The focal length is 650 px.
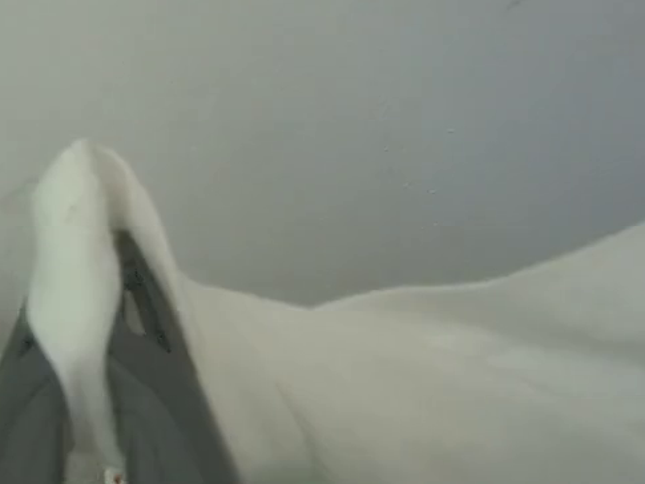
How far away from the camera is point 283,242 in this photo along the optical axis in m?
0.355

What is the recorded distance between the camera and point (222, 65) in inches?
11.16

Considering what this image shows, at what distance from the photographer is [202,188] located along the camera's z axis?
0.326 metres

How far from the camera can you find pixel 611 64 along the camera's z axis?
1.013ft

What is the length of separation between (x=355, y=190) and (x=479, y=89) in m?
0.072

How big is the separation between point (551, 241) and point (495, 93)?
94 mm

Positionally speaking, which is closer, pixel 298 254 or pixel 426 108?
pixel 426 108

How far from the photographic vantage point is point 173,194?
0.327 m

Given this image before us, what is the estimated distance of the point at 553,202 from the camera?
35.5 cm

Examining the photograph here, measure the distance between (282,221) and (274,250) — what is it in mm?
20

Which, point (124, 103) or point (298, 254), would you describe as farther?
point (298, 254)

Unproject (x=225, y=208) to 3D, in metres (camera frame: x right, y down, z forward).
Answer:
(-0.048, -0.016, 0.336)

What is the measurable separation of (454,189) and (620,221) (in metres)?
0.082

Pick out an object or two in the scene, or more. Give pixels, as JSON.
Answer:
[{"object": "white sleeve", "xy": [536, 439]}]

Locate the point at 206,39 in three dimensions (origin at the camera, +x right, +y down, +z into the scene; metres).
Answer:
(-0.047, -0.087, 0.274)

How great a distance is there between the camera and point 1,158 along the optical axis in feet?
0.991

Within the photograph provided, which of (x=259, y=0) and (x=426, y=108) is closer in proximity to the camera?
(x=259, y=0)

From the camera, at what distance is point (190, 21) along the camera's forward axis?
268mm
